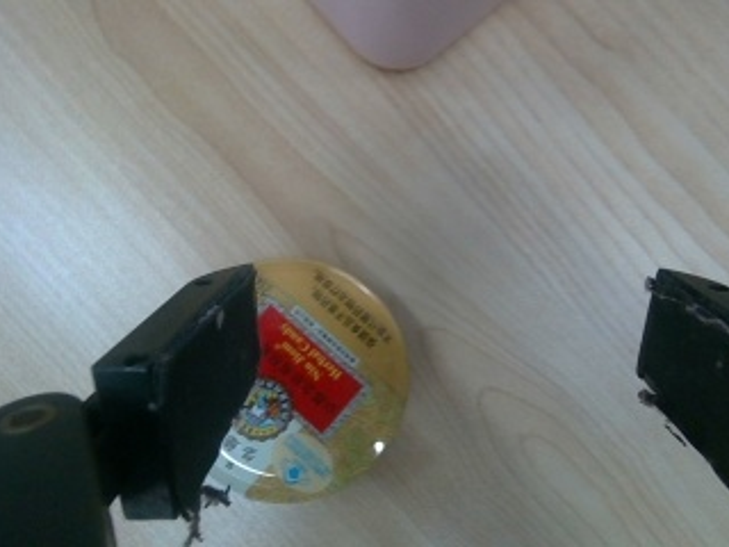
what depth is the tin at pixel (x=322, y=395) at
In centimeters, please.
14.5 cm

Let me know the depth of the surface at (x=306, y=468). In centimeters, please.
14.3 cm

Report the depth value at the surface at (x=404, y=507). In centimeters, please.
16.5 cm

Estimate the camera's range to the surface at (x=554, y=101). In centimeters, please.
18.3 cm

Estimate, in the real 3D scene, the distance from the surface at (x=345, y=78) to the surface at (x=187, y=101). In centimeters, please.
5.6 cm

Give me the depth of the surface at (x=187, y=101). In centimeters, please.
17.7 cm

